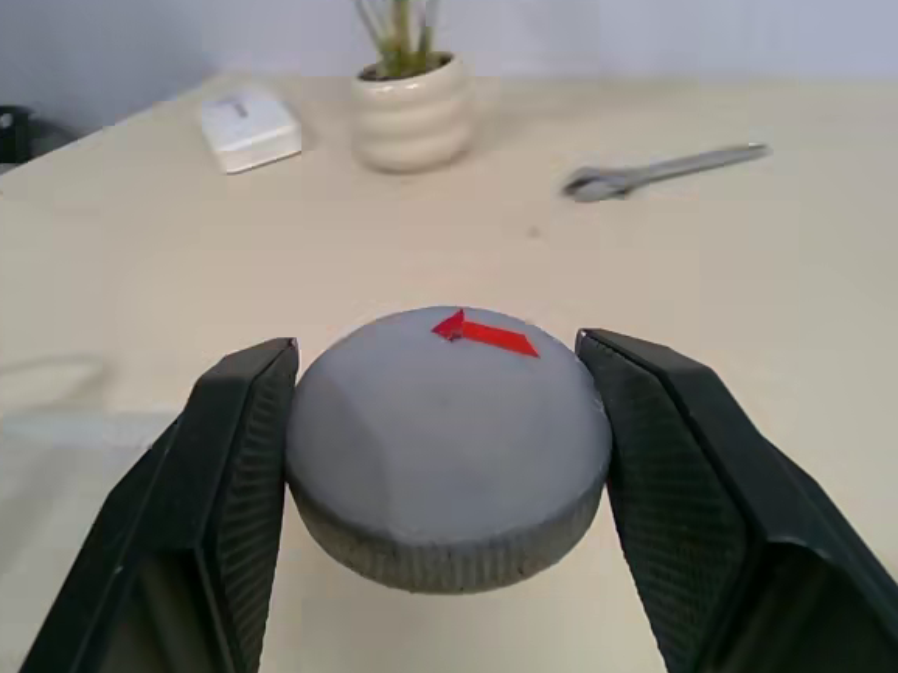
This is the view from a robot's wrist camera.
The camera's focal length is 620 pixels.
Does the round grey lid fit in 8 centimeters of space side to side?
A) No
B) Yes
B)
